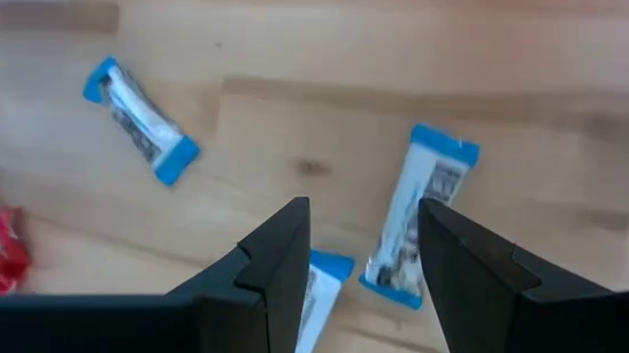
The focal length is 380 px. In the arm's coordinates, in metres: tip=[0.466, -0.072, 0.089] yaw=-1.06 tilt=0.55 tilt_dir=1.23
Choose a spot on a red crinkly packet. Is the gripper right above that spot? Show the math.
Red crinkly packet: at (0, 256)
Going straight down, the gripper lands at: (423, 198)
Gap right in the image ≈ -0.295 m
Gap up in the image ≈ -0.049 m
Image right, in the arm's axes = (cos(yaw), sin(yaw)) = (cos(-1.06), sin(-1.06)) = (0.489, -0.872)
Image up, in the arm's axes = (-sin(yaw), cos(yaw)) = (0.872, 0.489)
Move = gap right × image right + gap up × image up = -0.295 × (0.489, -0.872) + (-0.049) × (0.872, 0.489) = (-0.187, 0.233) m
Target = tip + move = (0.466, -0.072) + (-0.187, 0.233) = (0.279, 0.161) m
Length of the move = √((-0.187)² + 0.233²) = 0.299 m
Lined up (within 0.02 m)? 0.299 ≥ 0.02, so no
